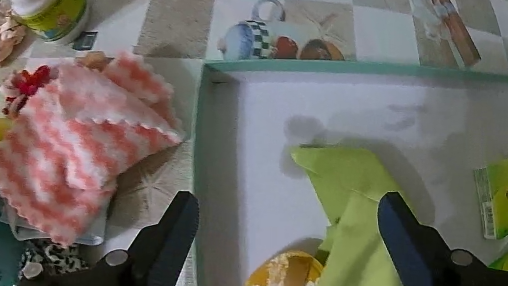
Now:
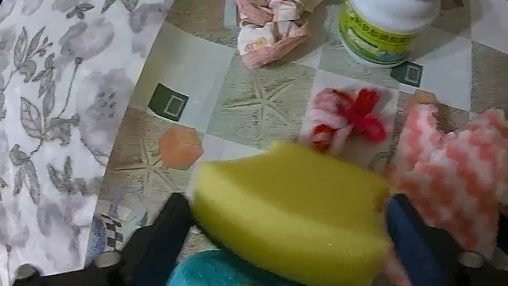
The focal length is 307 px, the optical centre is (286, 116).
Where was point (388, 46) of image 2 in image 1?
[40, 26]
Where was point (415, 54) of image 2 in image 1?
[93, 23]
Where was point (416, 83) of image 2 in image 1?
[90, 47]
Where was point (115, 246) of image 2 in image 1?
out of view
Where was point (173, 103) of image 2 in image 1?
out of view
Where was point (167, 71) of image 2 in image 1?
out of view
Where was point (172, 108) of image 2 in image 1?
out of view
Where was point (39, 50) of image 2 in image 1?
out of view
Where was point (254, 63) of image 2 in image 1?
out of view
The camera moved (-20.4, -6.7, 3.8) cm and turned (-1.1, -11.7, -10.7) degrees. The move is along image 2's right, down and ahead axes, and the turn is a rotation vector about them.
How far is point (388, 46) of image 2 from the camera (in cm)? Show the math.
Match in image 1: (40, 26)
Lens distortion: too large to triangulate
Depth ~ 17.6 cm
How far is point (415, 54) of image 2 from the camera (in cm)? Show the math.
Match in image 1: (93, 23)
Lens distortion: too large to triangulate
Depth ~ 21.8 cm
